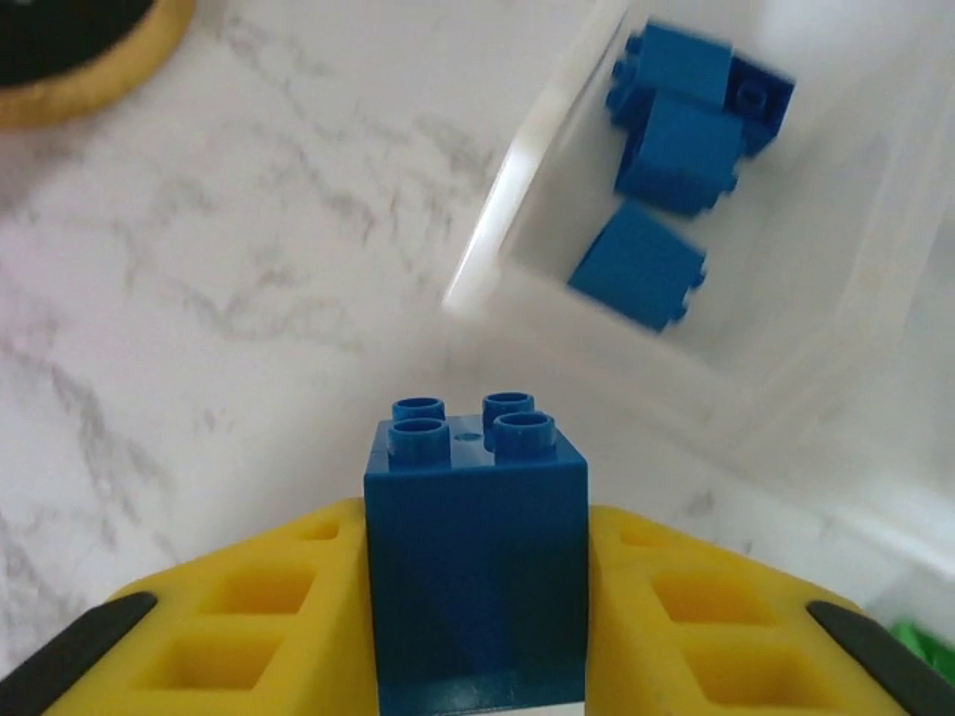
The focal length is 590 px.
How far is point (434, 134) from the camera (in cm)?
25.9
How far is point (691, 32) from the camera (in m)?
0.247
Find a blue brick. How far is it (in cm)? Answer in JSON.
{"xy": [637, 269], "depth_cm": 22.3}
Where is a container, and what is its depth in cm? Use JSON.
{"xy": [816, 246], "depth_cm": 21.2}
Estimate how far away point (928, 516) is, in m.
0.212
